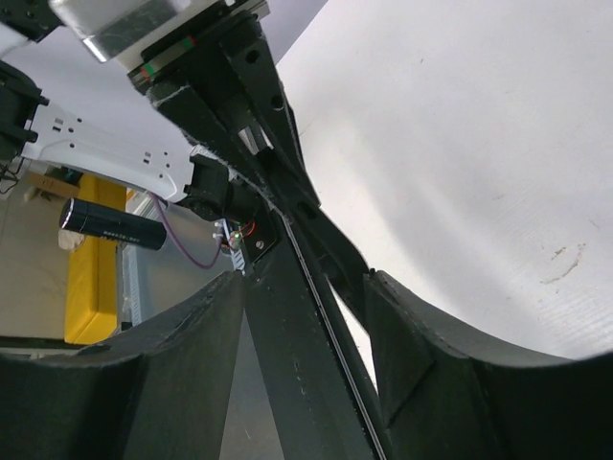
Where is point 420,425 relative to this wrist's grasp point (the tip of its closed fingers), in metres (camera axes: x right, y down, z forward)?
(0.026, 0.024, -0.069)

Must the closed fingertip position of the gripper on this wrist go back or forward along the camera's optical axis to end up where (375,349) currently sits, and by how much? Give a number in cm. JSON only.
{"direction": "back", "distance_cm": 2.1}

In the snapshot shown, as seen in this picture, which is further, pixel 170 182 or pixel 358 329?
pixel 170 182

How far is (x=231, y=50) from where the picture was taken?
18.6cm

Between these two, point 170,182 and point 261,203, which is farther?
point 261,203

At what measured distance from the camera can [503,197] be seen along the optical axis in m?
0.374

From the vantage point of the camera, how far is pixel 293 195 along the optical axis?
0.216 metres

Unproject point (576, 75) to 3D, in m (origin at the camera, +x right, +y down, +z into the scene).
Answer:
(0.261, -0.153, 0.359)

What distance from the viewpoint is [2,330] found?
6.999 ft

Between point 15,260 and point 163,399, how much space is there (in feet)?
9.636

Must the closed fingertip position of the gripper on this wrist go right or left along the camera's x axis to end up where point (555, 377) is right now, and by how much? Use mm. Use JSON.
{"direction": "right", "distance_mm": 30}

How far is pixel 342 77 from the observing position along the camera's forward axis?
1.934ft

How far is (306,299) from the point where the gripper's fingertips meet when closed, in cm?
37.6

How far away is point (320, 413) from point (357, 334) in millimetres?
107

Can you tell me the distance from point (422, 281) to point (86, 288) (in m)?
2.373

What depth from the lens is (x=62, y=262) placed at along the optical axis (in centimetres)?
254.4

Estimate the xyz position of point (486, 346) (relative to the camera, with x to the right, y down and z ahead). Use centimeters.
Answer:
(3.6, 2.3, 7.4)

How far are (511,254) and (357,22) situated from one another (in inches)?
17.75

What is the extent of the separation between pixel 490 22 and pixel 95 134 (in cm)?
50.0

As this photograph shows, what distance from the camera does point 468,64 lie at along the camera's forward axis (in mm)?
442

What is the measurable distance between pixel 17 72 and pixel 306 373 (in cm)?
48.7

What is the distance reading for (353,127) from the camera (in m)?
0.543

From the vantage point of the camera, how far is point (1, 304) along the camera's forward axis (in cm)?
219.2

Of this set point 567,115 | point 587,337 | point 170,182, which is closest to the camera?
point 587,337

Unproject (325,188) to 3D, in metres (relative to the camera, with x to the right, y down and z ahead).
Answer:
(0.025, -0.065, 0.550)

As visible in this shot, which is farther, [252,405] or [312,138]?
[312,138]

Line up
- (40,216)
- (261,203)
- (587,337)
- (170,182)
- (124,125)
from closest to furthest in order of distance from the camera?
1. (587,337)
2. (170,182)
3. (261,203)
4. (124,125)
5. (40,216)
